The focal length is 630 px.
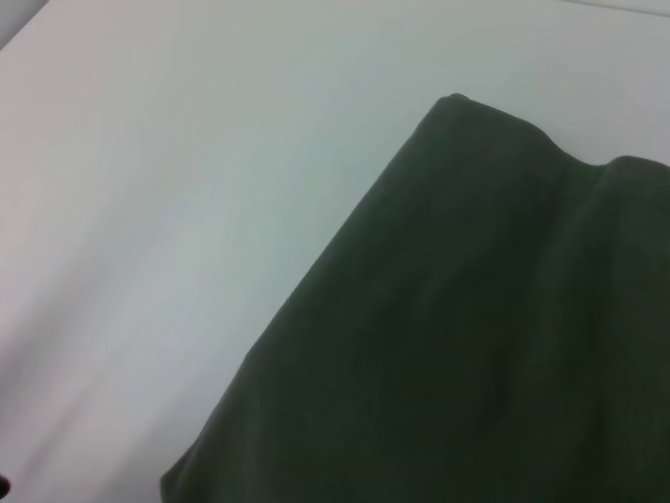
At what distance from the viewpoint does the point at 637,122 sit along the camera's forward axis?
0.30m

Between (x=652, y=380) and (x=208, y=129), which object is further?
(x=208, y=129)

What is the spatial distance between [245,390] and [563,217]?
0.15 m

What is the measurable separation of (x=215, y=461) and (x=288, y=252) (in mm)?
124

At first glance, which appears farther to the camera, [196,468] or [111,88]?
[111,88]

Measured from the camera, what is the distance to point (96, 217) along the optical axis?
427mm

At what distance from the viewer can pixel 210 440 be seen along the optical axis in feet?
0.86

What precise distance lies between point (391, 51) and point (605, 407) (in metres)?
0.26

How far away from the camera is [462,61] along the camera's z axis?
0.37 meters

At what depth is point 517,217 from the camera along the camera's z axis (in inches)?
10.45

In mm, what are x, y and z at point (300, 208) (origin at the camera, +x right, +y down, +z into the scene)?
(-23, -25, 359)

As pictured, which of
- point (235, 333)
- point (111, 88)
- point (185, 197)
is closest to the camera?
point (235, 333)

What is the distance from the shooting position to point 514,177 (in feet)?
0.90

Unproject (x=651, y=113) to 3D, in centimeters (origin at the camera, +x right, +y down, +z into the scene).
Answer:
(14.7, -6.6, 30.4)

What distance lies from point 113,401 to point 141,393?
0.71 inches

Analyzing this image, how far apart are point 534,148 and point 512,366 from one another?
10.1cm

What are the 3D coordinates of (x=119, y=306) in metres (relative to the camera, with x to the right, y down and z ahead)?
(-0.130, 0.032, 0.375)

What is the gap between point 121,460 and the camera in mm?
320

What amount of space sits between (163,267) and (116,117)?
162mm

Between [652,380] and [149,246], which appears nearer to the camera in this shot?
[652,380]

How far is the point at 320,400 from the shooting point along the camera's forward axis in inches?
9.63

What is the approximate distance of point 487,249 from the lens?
26.1cm

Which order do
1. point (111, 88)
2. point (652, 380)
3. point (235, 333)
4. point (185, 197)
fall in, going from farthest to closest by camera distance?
1. point (111, 88)
2. point (185, 197)
3. point (235, 333)
4. point (652, 380)
